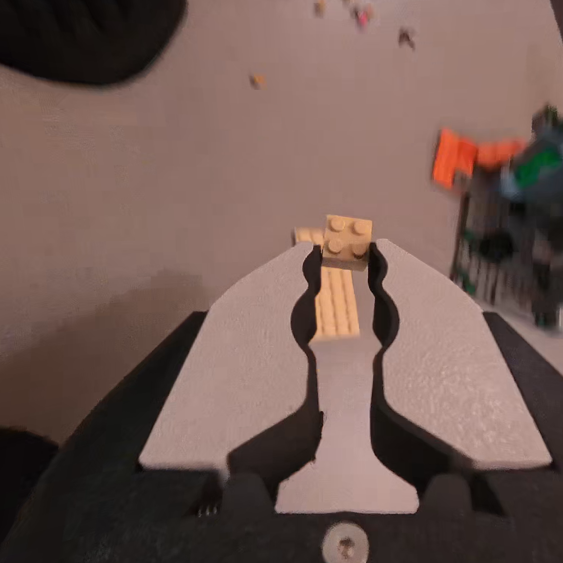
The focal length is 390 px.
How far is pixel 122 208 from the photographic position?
0.711 feet

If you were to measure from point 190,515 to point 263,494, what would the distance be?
11 mm

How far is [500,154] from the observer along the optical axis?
0.27m

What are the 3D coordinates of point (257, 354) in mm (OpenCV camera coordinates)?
(-4, 15, 85)

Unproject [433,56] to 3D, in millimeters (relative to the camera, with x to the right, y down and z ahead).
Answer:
(135, -195, 317)

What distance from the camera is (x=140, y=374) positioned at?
85 millimetres

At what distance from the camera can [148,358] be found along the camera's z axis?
3.48 inches

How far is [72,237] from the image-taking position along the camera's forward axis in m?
0.21

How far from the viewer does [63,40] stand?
0.22 meters

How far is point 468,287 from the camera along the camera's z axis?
0.808 feet

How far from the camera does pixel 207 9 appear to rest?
0.27 metres

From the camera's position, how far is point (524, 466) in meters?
0.06

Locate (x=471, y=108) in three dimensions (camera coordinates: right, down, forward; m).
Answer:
(0.167, -0.149, 0.310)
